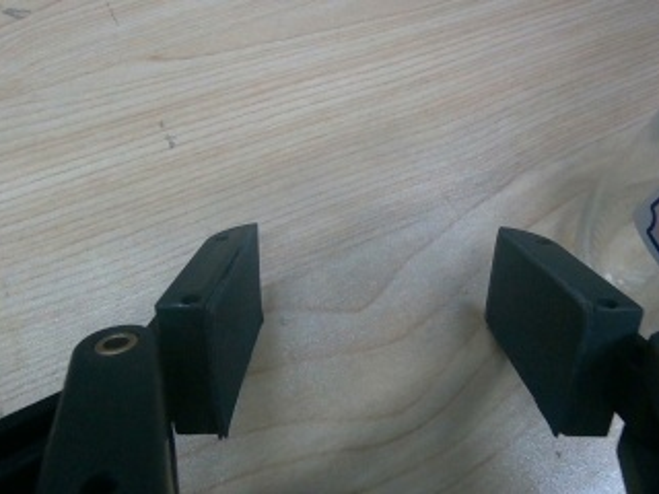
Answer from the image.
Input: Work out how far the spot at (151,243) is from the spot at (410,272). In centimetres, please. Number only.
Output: 7.0
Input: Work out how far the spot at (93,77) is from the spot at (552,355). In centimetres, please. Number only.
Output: 15.9
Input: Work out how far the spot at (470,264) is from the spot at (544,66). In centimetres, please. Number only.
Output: 8.4
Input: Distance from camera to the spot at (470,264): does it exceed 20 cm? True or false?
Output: false
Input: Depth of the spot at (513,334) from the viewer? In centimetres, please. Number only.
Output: 8.5
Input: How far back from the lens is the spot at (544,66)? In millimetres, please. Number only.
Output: 152
